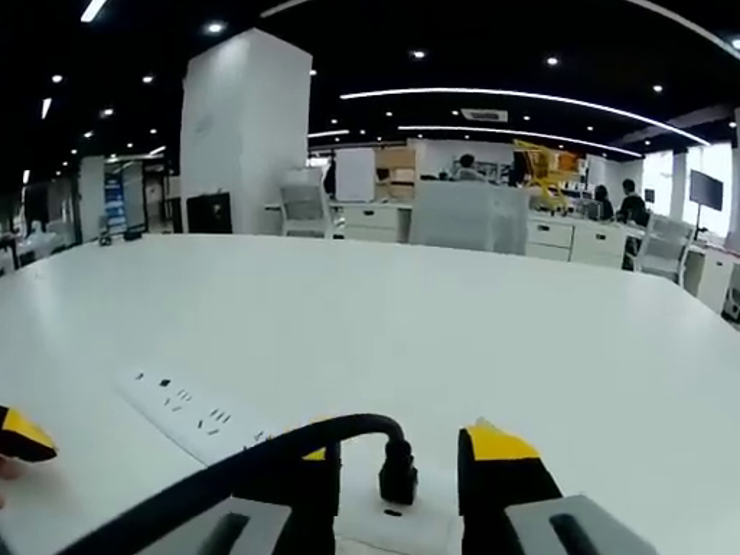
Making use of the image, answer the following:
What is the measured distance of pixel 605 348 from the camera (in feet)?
0.794

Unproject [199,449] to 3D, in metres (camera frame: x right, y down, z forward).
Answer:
(-0.109, 0.106, 0.148)

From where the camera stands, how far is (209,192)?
102.22 inches

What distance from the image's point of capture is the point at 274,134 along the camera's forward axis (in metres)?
2.694

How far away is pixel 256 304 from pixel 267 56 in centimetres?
304.8

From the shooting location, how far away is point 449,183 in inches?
43.92

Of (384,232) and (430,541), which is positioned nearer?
(430,541)

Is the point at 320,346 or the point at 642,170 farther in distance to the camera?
the point at 642,170

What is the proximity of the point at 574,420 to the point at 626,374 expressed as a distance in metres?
0.099

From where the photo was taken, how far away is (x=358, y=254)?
63.7 centimetres

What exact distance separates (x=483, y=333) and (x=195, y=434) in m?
0.274

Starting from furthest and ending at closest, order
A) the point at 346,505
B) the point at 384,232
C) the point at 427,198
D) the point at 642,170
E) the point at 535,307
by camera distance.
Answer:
the point at 642,170 > the point at 384,232 > the point at 427,198 > the point at 535,307 > the point at 346,505

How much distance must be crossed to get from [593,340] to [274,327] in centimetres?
34.7

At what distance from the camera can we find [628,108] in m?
3.077

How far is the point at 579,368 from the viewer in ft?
0.714

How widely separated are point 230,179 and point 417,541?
9.517ft

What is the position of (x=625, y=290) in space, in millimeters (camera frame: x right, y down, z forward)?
(459, 21, 410)

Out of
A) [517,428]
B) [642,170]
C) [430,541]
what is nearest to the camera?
[430,541]

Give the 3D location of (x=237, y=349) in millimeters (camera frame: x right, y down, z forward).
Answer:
(-128, 68, 267)

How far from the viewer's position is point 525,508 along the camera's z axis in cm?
5.6

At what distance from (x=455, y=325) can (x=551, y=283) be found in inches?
10.16

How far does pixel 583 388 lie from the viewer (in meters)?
0.191

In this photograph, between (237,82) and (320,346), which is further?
(237,82)
